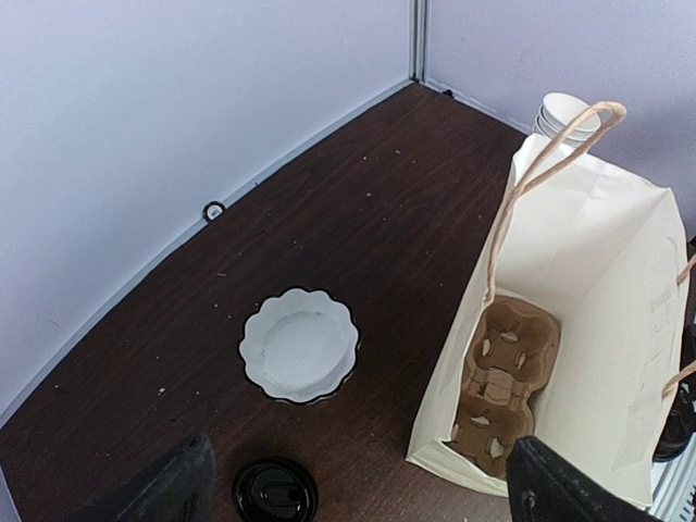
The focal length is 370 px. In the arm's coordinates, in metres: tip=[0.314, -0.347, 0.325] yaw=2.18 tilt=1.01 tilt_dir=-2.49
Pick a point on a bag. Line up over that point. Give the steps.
Bag: at (588, 249)
Where the gripper would land: (380, 480)
Offset right in the image ≈ 0.190 m
Offset up in the image ≈ 0.164 m
Image right, in the arm's axes = (cos(yaw), sin(yaw)) = (cos(2.18), sin(2.18)) = (-0.572, 0.820)
Image up, in the arm's axes = (-sin(yaw), cos(yaw)) = (-0.820, -0.572)
Move = offset right × image right + offset up × image up = 0.190 × (-0.572, 0.820) + 0.164 × (-0.820, -0.572) = (-0.243, 0.062) m
Goal = tip + move = (0.314, -0.347) + (-0.243, 0.062) = (0.071, -0.285) m
Distance to move = √((-0.243)² + 0.062²) = 0.251 m
Lined up before the move (within 0.02 m)? 0.251 ≥ 0.02, so no
